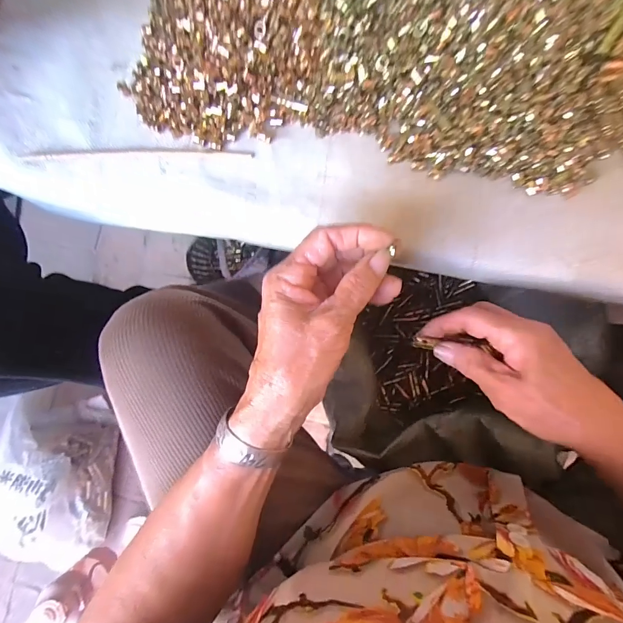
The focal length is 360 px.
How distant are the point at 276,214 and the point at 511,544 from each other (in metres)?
0.298

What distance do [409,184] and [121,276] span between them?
68.4 cm

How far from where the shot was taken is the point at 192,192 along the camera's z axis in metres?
0.326

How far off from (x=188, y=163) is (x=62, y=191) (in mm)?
131

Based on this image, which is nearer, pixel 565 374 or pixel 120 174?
pixel 565 374

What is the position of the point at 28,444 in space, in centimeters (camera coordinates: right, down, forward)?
(-52.4, 24.7, 67.1)

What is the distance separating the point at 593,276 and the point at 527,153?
0.359 ft

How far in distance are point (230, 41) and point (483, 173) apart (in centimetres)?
23.8

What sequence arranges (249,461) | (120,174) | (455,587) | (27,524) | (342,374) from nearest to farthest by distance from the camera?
(455,587) → (249,461) → (120,174) → (342,374) → (27,524)

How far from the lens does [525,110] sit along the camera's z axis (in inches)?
11.61

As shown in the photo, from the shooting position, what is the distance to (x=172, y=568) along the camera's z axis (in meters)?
0.229

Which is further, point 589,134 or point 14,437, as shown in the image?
point 14,437

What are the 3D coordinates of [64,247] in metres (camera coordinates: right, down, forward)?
(-0.624, -0.162, 0.916)

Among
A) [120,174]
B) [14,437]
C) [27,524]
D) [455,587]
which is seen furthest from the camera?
[14,437]

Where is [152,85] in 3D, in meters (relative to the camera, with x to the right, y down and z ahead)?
(-0.147, -0.208, 0.334)

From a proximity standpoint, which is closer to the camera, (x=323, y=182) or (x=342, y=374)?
(x=323, y=182)

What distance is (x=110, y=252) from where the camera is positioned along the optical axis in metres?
0.783

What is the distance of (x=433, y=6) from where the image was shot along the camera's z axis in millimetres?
286

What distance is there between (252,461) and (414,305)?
422mm

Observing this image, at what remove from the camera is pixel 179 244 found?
783 millimetres

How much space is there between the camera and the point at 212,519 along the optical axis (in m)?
0.233

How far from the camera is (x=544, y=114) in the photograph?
0.292 meters

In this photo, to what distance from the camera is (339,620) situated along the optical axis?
6.42 inches
